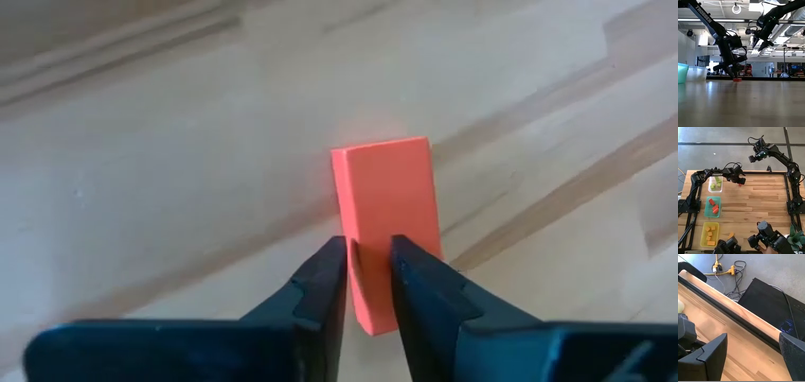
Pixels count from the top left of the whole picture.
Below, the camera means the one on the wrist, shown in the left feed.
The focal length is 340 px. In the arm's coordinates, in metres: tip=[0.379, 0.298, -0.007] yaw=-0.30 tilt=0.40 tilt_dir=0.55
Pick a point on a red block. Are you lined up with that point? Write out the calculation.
Red block: at (387, 212)
Spot straight below the gripper: (372, 254)
Offset right in the image ~ 0.001 m
Offset up in the image ~ 0.014 m
Image right, in the arm's axes = (cos(yaw), sin(yaw)) = (cos(-0.30), sin(-0.30)) = (0.955, -0.296)
Image up, in the arm's axes = (-sin(yaw), cos(yaw)) = (0.296, 0.955)
Move = offset right * image right + offset up * image up = 0.001 * (0.955, -0.296) + 0.014 * (0.296, 0.955) = (0.005, 0.013) m
New position = tip + move = (0.379, 0.298) + (0.005, 0.013) = (0.384, 0.311) m
Length of the move = sqrt(0.005**2 + 0.013**2) = 0.014 m
Lined up (within 0.02 m)? 0.014 < 0.02, so yes
